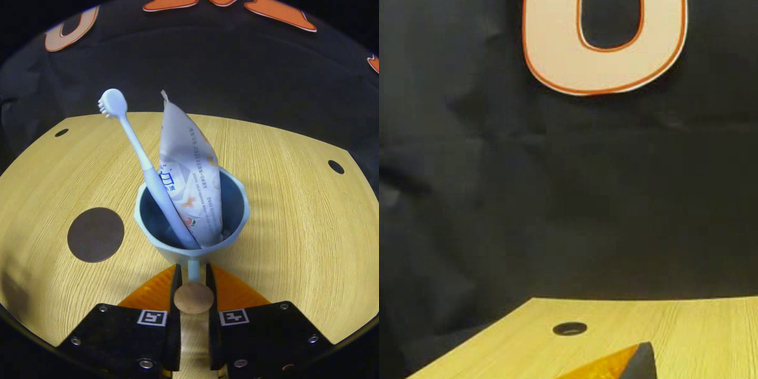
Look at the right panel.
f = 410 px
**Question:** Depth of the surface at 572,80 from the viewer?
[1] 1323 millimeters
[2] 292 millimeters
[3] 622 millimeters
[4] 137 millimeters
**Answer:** [3] 622 millimeters

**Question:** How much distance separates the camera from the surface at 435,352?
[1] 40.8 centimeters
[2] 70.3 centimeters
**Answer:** [2] 70.3 centimeters

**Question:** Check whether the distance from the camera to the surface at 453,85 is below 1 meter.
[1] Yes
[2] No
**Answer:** [1] Yes

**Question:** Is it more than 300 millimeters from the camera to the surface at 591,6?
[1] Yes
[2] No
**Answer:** [1] Yes

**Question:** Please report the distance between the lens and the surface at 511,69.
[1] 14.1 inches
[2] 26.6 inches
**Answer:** [2] 26.6 inches

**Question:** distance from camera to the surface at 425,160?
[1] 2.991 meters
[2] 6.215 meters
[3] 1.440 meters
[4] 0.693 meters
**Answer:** [4] 0.693 meters

